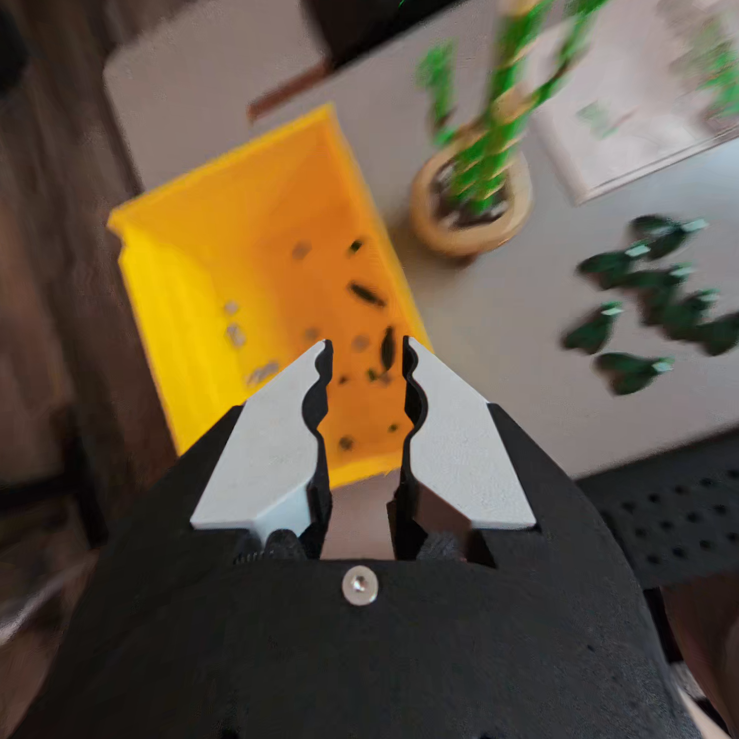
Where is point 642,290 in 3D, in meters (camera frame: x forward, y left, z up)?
(0.289, -0.255, 0.073)

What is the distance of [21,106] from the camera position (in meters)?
1.33

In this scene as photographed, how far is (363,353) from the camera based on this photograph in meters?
0.33

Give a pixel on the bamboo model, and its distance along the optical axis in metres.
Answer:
[475, 176], 0.236 metres

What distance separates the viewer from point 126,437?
1.22m

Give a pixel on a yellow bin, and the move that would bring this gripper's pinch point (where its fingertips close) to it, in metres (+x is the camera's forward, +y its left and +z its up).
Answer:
(256, 288), offset (0.201, 0.129, 0.078)

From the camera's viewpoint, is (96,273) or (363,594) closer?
(363,594)

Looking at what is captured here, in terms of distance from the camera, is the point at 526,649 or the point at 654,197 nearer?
the point at 526,649

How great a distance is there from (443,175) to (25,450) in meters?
1.86

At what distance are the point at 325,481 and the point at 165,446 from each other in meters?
1.39

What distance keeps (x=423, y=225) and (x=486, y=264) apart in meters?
0.08

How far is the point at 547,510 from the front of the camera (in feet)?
0.21

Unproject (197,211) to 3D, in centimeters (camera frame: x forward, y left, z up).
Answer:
(29.0, 16.1, 14.8)

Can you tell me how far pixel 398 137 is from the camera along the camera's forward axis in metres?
0.34

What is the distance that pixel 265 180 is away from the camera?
282mm

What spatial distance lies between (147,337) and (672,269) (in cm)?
46.9

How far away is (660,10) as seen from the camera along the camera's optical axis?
0.29 metres

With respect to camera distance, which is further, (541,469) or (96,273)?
(96,273)

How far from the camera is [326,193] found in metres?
0.32
